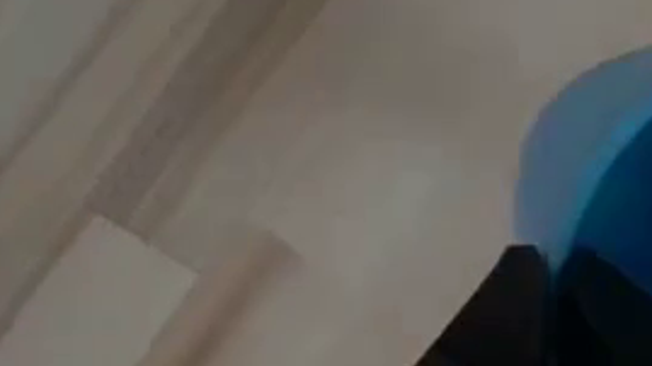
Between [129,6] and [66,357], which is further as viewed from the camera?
[66,357]

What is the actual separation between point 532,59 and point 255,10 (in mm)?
99

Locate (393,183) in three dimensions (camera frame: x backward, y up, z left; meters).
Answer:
(-0.287, 0.000, -0.025)

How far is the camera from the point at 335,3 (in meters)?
0.274

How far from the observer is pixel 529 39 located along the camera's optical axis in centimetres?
27.7

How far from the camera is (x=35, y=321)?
11.55 inches

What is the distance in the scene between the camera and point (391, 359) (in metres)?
0.300

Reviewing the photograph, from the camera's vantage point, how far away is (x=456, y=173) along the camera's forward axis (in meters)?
0.286

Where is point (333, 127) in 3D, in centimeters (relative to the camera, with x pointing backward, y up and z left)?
(-28.2, 2.0, -0.4)

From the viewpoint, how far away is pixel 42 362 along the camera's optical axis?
11.67 inches

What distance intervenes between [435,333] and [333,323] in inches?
1.52

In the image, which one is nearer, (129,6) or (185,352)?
(129,6)

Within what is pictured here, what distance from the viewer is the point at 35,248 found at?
0.947 ft

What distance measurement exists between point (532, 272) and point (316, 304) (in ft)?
0.681

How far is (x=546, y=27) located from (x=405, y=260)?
10.0 centimetres

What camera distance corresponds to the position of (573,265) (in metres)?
0.093

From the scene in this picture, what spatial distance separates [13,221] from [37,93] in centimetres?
4.4

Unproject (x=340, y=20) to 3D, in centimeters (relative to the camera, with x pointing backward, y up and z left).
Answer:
(-27.5, 5.6, -0.6)

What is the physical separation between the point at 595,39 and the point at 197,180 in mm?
151

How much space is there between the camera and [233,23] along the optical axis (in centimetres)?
27.5
